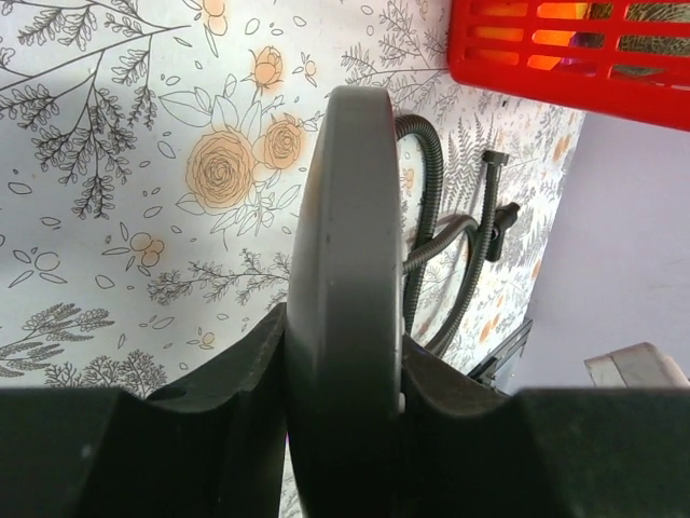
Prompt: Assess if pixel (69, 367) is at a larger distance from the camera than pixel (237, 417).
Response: yep

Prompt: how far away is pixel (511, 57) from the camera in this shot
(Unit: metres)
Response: 0.289 meters

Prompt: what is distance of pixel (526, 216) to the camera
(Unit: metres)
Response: 0.635 meters

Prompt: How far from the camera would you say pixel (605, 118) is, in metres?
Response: 0.730 meters

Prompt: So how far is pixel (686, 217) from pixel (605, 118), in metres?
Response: 0.212 meters

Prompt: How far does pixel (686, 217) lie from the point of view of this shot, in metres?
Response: 0.689 meters

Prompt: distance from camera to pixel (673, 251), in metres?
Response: 0.710 meters

